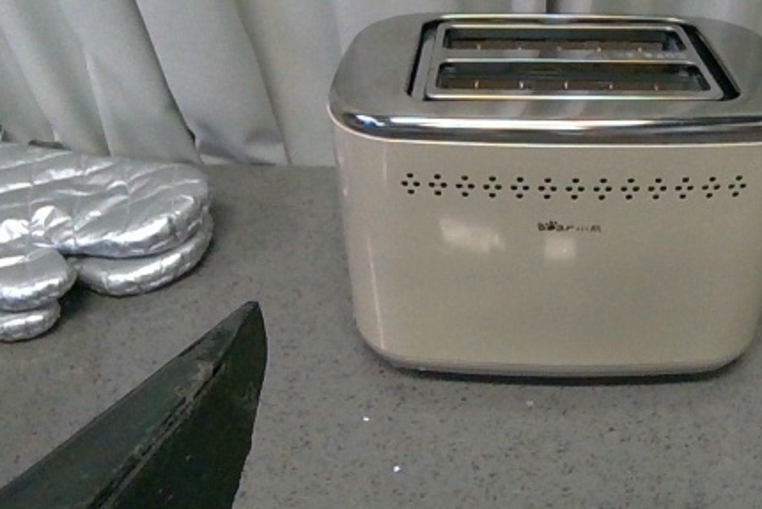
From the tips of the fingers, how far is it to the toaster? 24.4 cm
